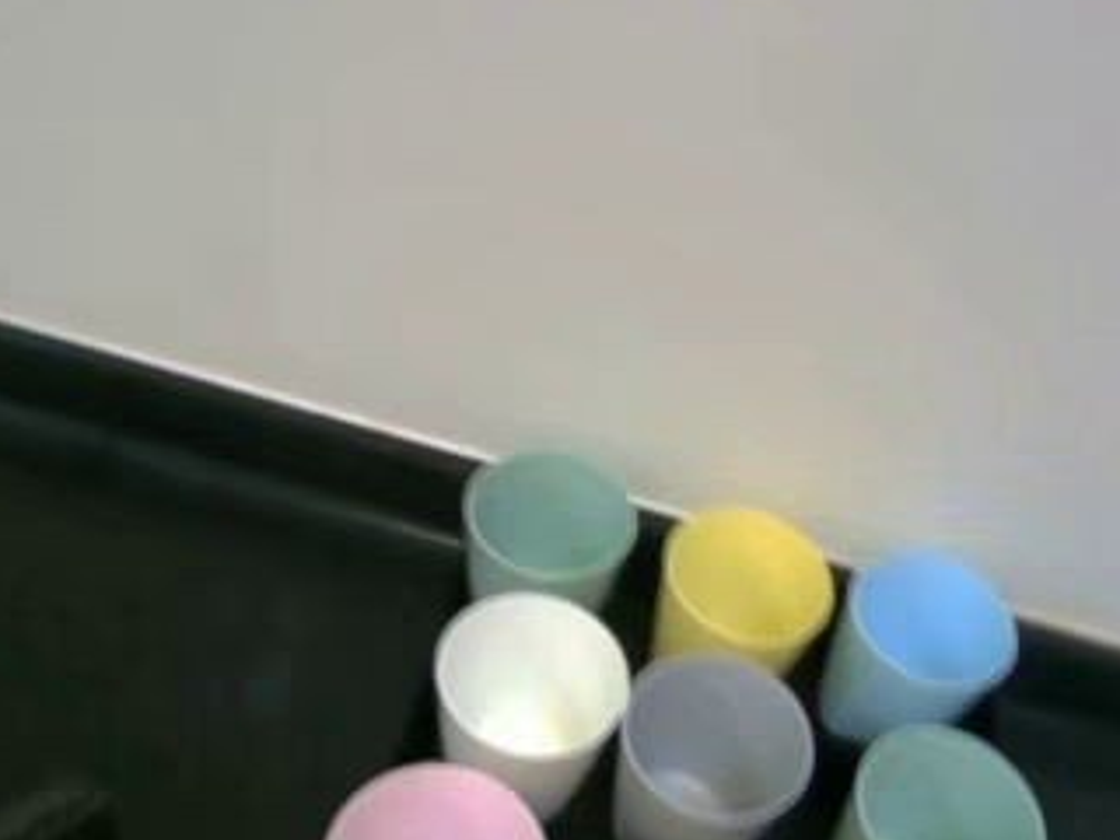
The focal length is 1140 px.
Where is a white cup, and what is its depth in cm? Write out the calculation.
Pixel: (530, 663)
Edges: (474, 767), (575, 607)
Apparent span = sqrt((575 - 474)**2 + (767 - 607)**2) = 189 px
True span ~ 7.7 cm
Depth = focal length * true span / apparent span = 1140 * 7.7 / 189 = 46.4 cm
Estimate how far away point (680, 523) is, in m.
0.548
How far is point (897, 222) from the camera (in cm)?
42.4
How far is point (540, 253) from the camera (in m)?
0.468
